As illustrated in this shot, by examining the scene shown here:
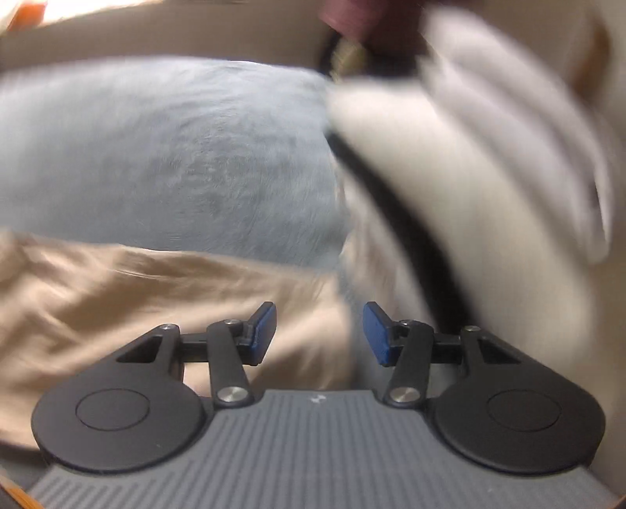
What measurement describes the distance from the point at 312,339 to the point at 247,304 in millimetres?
56

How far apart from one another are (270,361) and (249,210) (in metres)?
0.165

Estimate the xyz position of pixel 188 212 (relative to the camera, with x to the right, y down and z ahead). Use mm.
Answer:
(-132, -47, 270)

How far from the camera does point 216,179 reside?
31.6cm

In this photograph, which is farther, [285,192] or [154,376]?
[285,192]

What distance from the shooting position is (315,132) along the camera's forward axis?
472mm

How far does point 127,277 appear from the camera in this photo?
196 mm

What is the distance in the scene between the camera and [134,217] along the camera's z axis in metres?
0.246

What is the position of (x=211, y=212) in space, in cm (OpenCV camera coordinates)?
(-10.9, -4.7, 27.8)

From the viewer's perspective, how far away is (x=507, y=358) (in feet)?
0.230

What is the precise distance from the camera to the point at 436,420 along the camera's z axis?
0.050 m

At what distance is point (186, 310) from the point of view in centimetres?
20.0

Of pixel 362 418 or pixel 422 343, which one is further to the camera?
pixel 422 343

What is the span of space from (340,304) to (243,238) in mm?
109

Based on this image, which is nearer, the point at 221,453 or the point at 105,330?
the point at 221,453

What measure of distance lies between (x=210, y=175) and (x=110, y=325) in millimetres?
210

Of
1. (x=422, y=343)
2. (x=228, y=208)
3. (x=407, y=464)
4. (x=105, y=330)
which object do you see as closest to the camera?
(x=407, y=464)

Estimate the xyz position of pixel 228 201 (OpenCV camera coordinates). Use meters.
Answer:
(-0.096, -0.061, 0.295)

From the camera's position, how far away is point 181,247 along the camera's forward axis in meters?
0.238

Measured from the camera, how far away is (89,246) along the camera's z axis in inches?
8.13

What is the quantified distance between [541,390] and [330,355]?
0.544 ft

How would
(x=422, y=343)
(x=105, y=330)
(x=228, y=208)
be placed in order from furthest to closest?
(x=228, y=208) → (x=105, y=330) → (x=422, y=343)

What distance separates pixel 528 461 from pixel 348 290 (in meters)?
0.218
